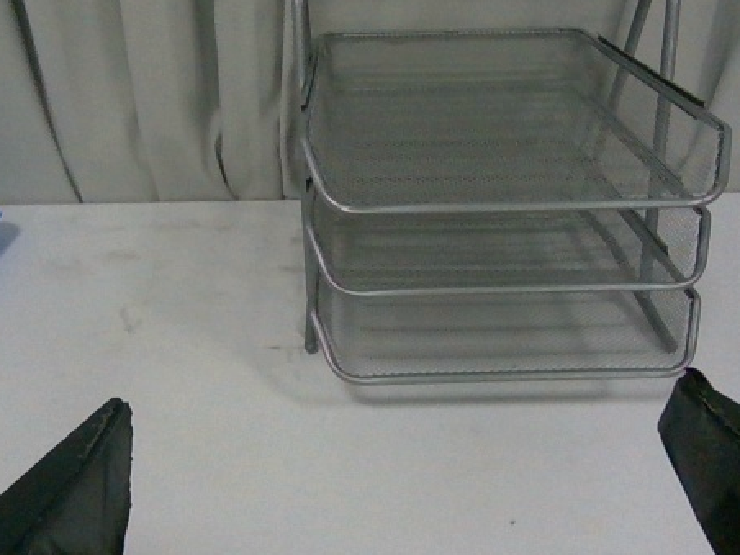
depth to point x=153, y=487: 41.0 cm
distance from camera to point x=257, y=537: 38.2 cm
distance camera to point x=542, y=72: 69.4 cm
